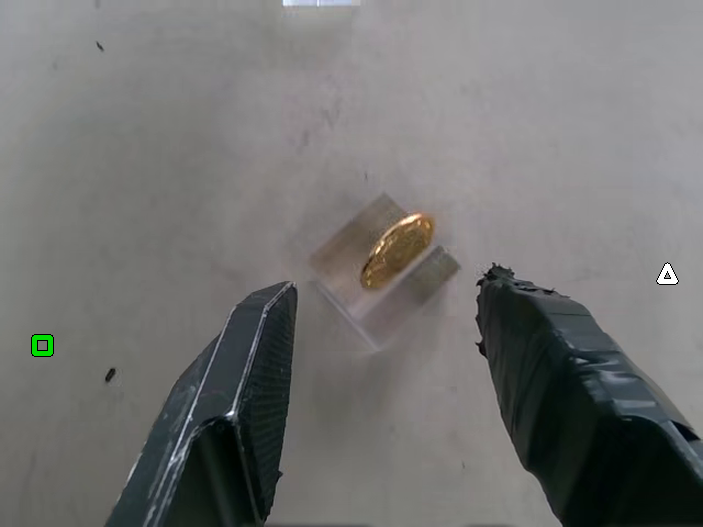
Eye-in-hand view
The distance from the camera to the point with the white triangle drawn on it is 0.12 metres.
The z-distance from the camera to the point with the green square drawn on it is 0.12 metres.
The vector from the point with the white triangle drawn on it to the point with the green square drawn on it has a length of 0.18 metres.
